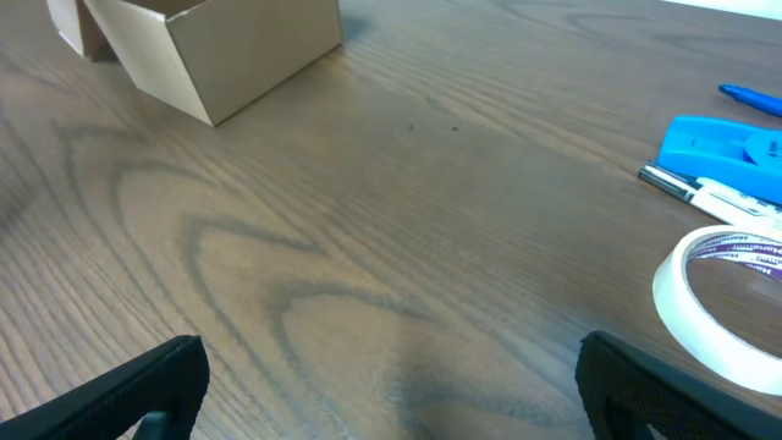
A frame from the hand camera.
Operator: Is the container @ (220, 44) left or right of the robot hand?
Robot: Easy: left.
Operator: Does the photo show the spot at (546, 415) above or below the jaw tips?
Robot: In the photo, the spot at (546, 415) is below the jaw tips.
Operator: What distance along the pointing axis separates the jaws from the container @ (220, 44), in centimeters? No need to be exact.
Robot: 29 centimeters.
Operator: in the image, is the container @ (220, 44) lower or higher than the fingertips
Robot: In the image, the container @ (220, 44) appears higher than the fingertips.
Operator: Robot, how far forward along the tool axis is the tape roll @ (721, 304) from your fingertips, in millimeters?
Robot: 115 millimeters or so.
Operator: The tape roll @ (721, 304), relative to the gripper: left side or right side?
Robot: Looks like right.
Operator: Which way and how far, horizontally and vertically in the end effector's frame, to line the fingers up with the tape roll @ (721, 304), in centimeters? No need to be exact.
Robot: The gripper should go 19 centimeters to the right and 7 centimeters down.
